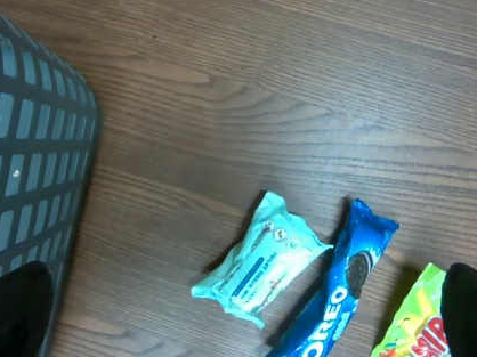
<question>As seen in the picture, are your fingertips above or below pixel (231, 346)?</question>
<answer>Above</answer>
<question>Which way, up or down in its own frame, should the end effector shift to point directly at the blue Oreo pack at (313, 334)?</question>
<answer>Down</answer>
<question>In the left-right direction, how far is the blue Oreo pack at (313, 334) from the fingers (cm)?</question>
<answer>Right: 6.6 cm</answer>
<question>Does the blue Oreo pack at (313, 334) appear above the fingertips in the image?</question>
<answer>No</answer>
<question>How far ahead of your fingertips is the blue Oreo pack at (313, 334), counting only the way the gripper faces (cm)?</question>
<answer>16.2 cm</answer>
